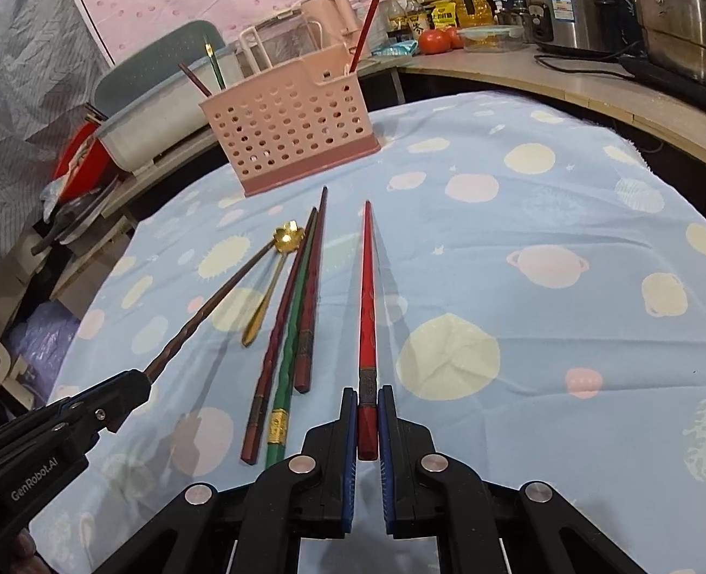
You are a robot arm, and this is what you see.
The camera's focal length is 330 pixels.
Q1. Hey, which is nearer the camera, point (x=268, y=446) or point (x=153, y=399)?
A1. Point (x=268, y=446) is closer.

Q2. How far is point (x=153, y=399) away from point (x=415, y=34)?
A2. It's about 118.7 cm.

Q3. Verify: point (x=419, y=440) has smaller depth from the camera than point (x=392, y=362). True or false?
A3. true

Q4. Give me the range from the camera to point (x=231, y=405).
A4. It's roughly 18.5 cm from the lens.

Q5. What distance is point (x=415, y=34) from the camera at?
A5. The camera is 87.1 cm from point (x=415, y=34).

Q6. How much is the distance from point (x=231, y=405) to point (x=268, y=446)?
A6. I get 4.5 cm.

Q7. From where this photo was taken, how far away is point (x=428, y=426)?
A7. Estimated at 13.9 cm.

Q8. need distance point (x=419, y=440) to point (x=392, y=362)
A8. ~9.0 cm

